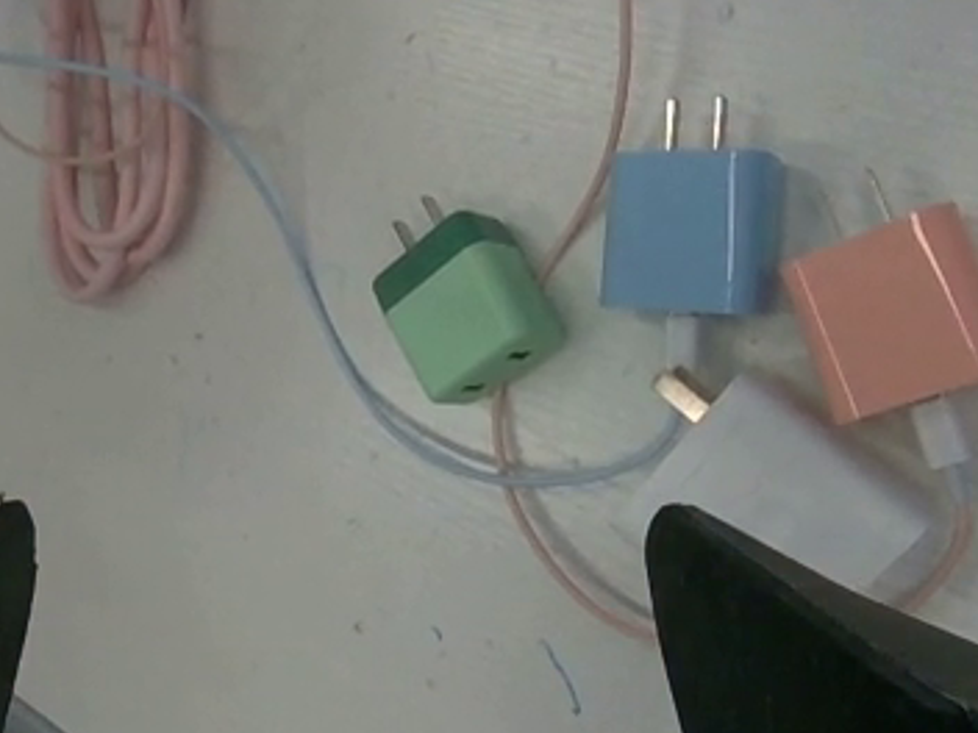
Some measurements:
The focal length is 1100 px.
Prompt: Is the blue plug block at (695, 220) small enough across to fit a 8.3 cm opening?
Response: yep

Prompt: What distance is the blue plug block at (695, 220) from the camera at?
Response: That's 27.4 cm.

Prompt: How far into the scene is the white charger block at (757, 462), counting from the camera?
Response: That's 26.7 cm.

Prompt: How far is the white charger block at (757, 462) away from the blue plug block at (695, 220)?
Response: Straight line: 6.2 cm.

